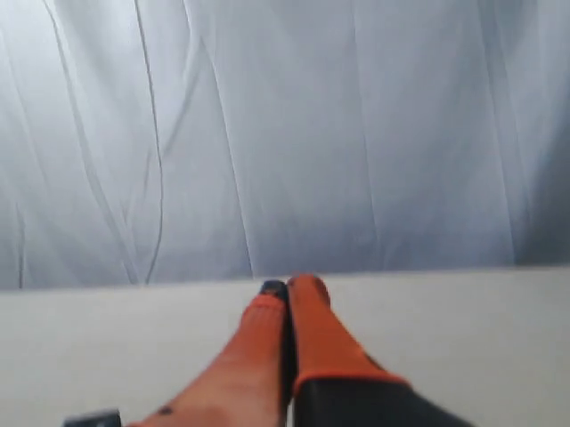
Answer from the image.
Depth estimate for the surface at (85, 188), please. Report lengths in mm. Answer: Approx. 684 mm.
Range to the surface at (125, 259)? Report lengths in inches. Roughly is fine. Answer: Approx. 28 in.
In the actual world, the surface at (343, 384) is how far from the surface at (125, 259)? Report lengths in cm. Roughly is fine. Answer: Approx. 69 cm.
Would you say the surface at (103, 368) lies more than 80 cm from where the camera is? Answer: Nope.
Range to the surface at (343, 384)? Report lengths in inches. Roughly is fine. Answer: Approx. 3 in.
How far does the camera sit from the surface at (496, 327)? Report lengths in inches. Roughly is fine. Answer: Approx. 18 in.
